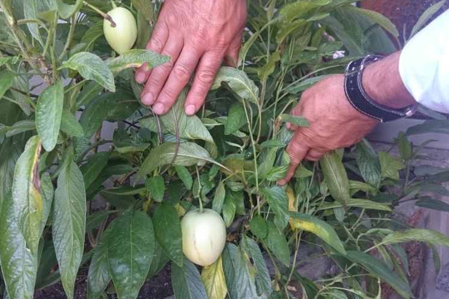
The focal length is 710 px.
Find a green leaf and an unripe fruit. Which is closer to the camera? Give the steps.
Green leaf: pixel (28, 192), depth ≈ 70.1 cm
Unripe fruit: pixel (203, 236), depth ≈ 87.3 cm
Comparison: 70.1 < 87.3
Closer: green leaf
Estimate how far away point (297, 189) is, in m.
1.020
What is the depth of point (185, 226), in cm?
88.8
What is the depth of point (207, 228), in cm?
87.4
